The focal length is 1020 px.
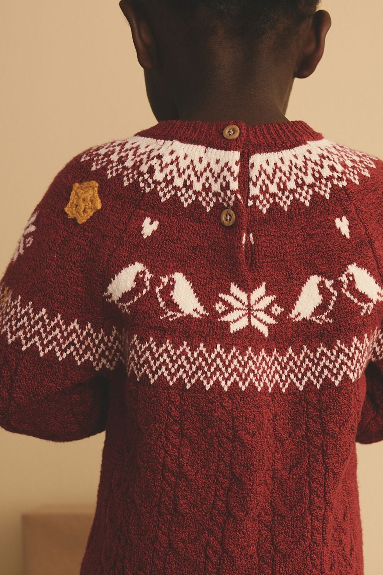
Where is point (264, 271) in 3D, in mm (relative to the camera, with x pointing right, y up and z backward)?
(55, 12, -773)

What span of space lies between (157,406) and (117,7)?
3.55 ft

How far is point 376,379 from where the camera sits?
874 mm

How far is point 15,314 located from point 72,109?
3.05 ft

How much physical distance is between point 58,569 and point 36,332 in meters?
0.79

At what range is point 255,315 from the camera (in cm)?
77

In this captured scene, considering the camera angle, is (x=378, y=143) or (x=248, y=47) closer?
(x=248, y=47)

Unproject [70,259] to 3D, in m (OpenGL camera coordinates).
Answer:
(-0.09, 0.02, -0.77)

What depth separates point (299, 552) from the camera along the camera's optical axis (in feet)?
2.50

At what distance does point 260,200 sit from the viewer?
30.8 inches

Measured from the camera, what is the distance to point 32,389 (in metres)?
0.78

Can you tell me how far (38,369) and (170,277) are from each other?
0.40 ft

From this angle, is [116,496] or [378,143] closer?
[116,496]

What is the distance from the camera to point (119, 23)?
5.45 feet

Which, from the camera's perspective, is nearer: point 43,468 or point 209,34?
point 209,34

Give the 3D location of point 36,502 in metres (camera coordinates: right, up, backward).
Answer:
(-0.25, -0.35, -1.65)

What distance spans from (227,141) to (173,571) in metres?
0.33

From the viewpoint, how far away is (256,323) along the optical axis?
0.77 metres

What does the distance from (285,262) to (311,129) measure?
0.40ft

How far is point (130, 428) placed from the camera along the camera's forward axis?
2.61 feet

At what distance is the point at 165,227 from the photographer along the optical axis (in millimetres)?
775
